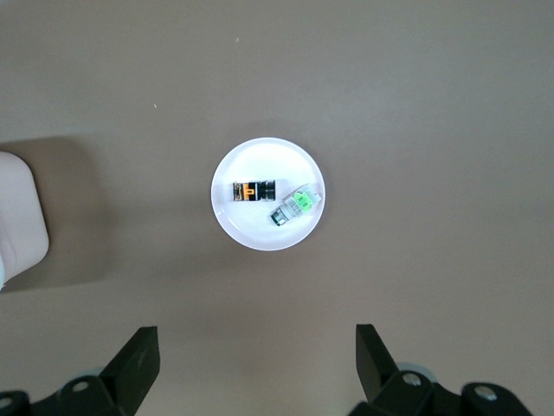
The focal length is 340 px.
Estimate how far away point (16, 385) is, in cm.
62.9
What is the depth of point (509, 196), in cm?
55.0
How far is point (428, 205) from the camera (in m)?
0.556
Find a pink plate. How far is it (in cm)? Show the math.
Position in the image: (260, 235)
Edge pixels: (211, 194), (325, 194)
Size in pixels = 325 - 211 = 114 px
Actual size ≈ 18.5 cm
Distance = focal length × actual size / size in pixels = 340 × 18.5 / 114 = 55.2 cm
